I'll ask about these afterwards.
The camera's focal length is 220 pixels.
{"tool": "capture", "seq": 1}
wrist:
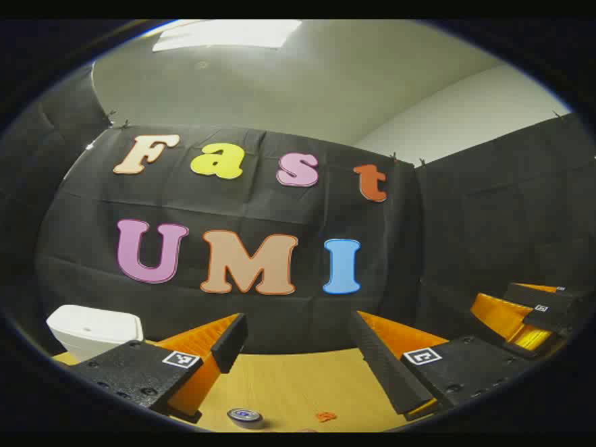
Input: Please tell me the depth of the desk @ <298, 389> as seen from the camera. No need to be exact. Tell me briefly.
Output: About 484 millimeters.
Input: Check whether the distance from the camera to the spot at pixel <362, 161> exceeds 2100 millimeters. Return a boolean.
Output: False
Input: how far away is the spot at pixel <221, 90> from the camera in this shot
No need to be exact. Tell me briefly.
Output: Depth: 1857 millimeters.
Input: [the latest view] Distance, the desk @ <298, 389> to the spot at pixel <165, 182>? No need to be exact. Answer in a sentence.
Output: The distance is about 1027 millimeters.
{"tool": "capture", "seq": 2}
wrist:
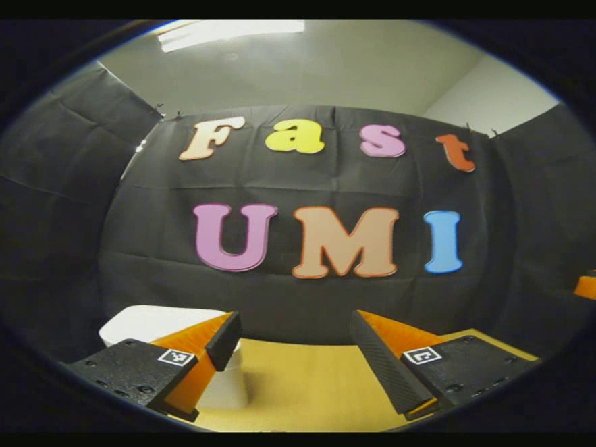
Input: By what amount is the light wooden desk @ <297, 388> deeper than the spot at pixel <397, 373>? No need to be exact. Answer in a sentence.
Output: I'd say 348 millimeters.
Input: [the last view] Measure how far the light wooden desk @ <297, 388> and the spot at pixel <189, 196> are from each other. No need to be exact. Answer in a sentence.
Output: The distance is about 843 millimeters.
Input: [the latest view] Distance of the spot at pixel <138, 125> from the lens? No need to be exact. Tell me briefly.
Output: Estimated at 758 millimeters.
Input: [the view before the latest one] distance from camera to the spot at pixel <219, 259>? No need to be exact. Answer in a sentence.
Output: It's about 727 millimeters away.
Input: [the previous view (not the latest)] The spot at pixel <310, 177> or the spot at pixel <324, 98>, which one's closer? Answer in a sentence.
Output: The closer one is the spot at pixel <310, 177>.
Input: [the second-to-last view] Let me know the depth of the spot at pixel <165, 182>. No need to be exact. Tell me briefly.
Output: 775 millimeters from the camera.
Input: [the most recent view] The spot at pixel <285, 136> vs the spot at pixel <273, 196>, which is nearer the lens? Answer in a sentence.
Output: The spot at pixel <273, 196> is closer to the camera.
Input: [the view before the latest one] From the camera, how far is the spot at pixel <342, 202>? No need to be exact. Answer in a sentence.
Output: It's about 940 millimeters away.
